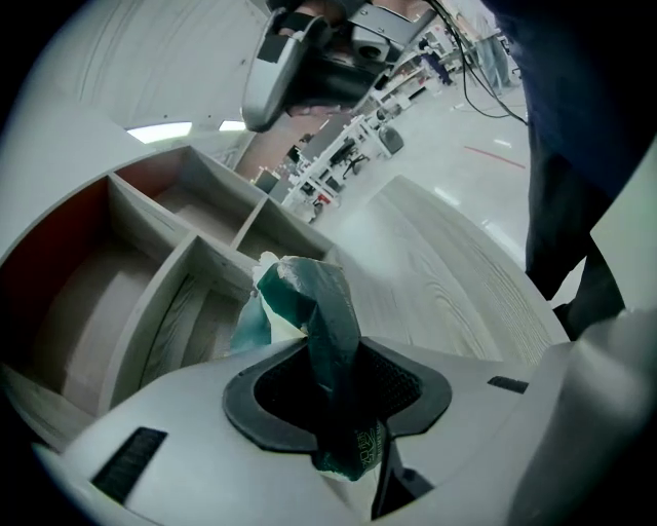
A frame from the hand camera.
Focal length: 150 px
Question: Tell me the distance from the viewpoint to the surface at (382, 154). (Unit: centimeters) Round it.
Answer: 236 centimeters.

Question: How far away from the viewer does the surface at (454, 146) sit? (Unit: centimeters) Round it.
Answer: 120 centimeters.

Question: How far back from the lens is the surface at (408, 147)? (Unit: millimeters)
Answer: 1877 millimeters.

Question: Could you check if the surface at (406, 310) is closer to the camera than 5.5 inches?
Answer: No.

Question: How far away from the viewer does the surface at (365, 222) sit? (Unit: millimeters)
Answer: 470 millimeters.

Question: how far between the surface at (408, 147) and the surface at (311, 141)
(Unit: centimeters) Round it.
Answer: 144 centimeters.

